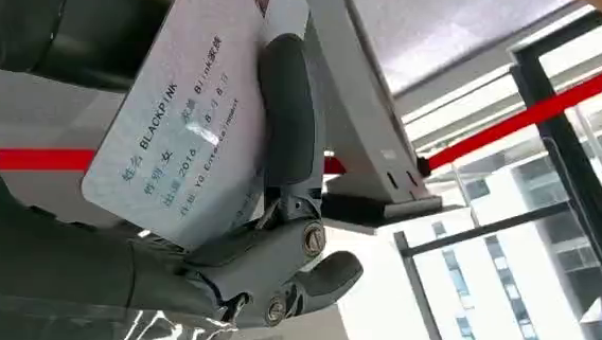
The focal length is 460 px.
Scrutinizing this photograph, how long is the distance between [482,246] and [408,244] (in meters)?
0.62

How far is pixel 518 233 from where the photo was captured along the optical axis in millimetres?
3445

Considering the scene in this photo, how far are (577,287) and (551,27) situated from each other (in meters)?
1.75

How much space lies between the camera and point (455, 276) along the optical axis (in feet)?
12.33

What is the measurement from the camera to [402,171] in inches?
48.73

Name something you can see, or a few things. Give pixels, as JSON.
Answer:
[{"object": "card", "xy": [190, 100]}]

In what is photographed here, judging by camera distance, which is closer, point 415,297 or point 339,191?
point 339,191

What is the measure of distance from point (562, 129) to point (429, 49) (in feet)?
3.52

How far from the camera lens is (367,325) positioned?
3.20 meters

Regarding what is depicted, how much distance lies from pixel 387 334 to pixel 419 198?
2.39m

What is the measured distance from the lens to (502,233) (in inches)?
138.60

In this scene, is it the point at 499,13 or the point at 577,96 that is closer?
the point at 577,96

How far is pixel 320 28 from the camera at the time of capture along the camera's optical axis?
1268 millimetres

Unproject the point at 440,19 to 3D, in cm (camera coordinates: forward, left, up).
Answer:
(248.9, -75.6, 82.2)

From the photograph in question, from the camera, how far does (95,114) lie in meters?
2.33

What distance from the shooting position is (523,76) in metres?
3.22

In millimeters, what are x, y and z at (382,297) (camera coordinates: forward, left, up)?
(3454, -590, -932)

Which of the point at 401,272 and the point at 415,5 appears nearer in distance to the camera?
the point at 415,5
